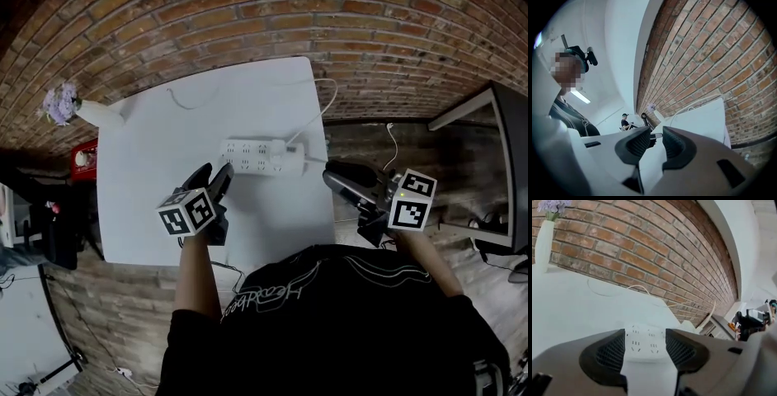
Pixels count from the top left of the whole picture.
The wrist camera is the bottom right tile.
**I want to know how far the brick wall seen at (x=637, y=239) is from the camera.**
About 29.9 centimetres.

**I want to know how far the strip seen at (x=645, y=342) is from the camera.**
About 16.2 centimetres.

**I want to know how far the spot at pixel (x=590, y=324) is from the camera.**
About 15.3 centimetres.

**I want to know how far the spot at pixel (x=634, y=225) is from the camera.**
About 25.6 centimetres.

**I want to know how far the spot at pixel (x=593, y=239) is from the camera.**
About 22.4 centimetres.

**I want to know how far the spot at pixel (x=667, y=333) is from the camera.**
About 9.9 centimetres.

